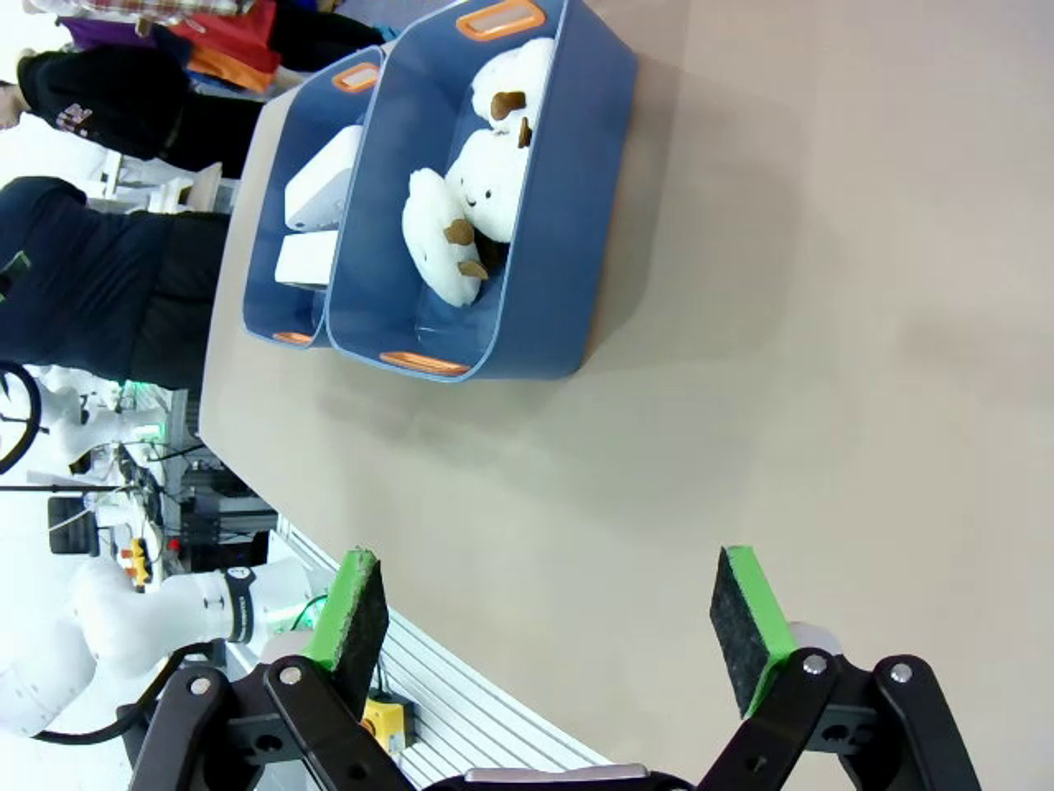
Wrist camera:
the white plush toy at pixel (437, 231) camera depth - 407mm
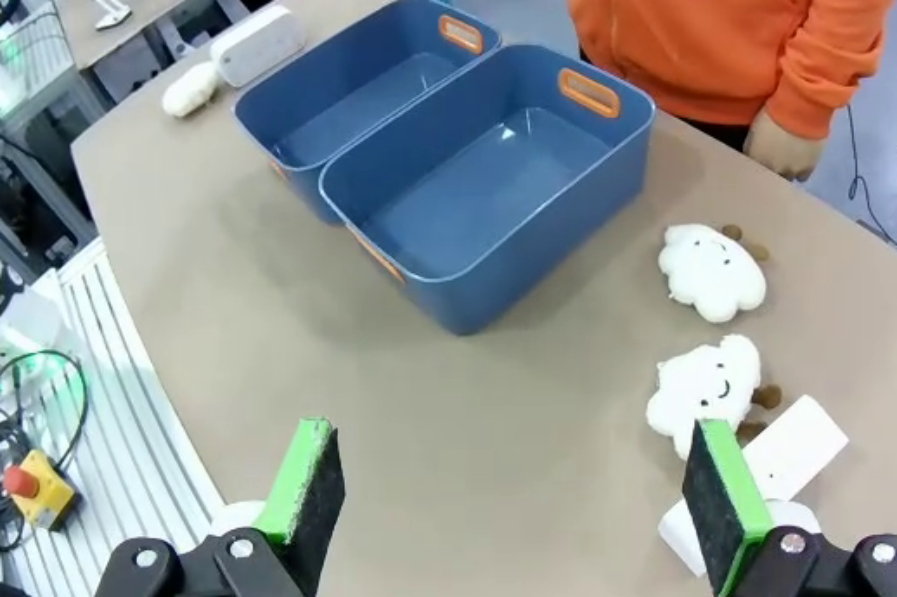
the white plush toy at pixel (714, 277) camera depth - 494mm
